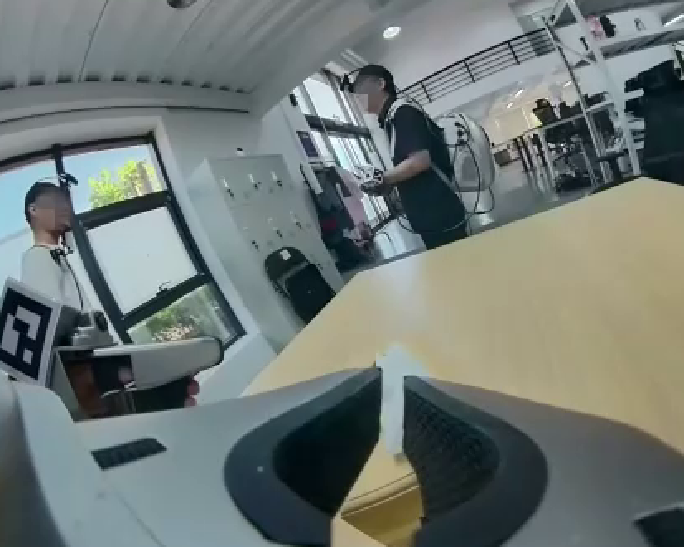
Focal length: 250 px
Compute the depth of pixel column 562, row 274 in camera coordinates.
I'd say 12.0 in.
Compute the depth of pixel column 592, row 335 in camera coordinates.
I'd say 7.5 in.
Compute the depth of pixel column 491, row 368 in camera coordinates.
I'd say 9.9 in.
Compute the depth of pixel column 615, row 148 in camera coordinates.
I'd say 41.5 in.
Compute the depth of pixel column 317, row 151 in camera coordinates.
I'd say 143.3 in.
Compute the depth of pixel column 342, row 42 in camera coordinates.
I'd say 74.8 in.
